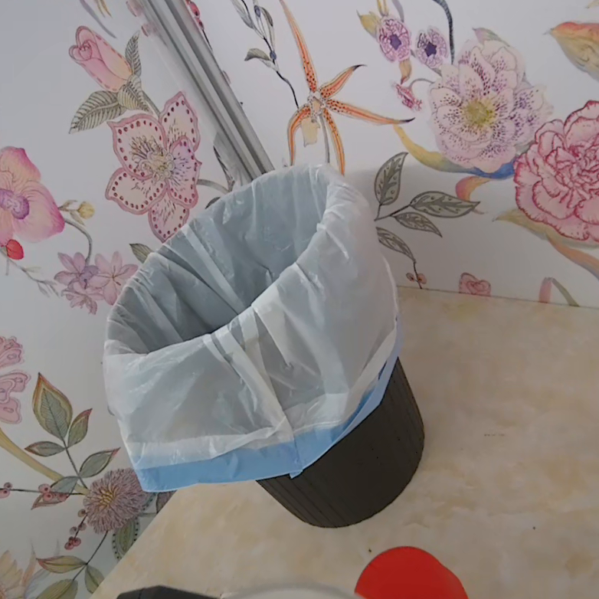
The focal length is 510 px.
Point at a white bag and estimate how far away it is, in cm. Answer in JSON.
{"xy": [254, 320], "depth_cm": 34.3}
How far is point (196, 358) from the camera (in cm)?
35.4
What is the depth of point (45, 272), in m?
0.62
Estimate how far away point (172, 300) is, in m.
0.53
